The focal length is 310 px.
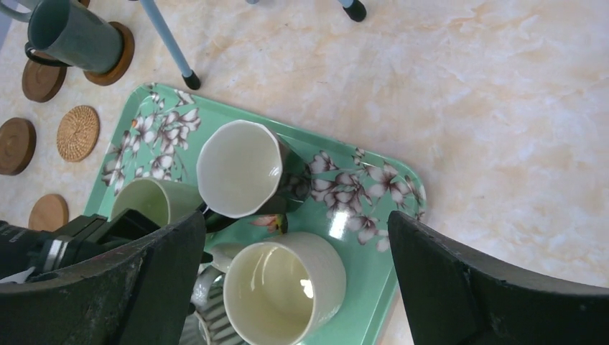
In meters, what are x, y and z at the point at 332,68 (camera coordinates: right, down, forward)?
(0.033, -0.128, 0.375)

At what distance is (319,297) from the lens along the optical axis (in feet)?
0.838

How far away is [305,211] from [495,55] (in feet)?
0.839

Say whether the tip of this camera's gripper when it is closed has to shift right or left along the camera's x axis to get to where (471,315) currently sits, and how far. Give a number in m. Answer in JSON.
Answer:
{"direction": "right", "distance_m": 0.047}

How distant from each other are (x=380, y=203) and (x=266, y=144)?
0.133 metres

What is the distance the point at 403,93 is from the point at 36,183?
63.0 centimetres

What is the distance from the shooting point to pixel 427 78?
1.091 feet

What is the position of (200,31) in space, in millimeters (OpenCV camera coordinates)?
(-156, -213, 459)

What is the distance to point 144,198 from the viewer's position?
1.162 ft

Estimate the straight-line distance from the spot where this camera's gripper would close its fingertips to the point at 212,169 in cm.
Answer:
15.7

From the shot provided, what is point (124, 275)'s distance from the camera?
7.7 centimetres

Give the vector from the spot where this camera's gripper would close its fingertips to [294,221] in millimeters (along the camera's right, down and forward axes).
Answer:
(-8, 34, 208)

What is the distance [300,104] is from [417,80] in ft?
0.449

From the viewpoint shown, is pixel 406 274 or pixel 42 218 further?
pixel 42 218

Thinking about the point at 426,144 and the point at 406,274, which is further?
the point at 426,144

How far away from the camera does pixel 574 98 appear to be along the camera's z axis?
0.927 ft

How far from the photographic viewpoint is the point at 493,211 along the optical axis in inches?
11.53

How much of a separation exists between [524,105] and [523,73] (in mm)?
32

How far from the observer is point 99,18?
18.41 inches

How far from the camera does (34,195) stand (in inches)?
21.32

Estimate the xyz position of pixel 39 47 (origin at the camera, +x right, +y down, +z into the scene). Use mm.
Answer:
(-378, -181, 437)

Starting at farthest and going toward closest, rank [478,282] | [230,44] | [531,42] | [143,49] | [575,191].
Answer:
[143,49] > [230,44] > [531,42] > [575,191] > [478,282]

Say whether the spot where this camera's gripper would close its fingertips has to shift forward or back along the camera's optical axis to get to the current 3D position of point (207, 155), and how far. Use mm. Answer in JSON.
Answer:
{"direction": "forward", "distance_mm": 129}

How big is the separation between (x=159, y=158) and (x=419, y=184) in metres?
0.351

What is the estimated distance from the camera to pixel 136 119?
47.4 centimetres

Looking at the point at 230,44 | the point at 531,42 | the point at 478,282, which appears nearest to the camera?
the point at 478,282

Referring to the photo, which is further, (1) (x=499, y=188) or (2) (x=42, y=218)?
(2) (x=42, y=218)
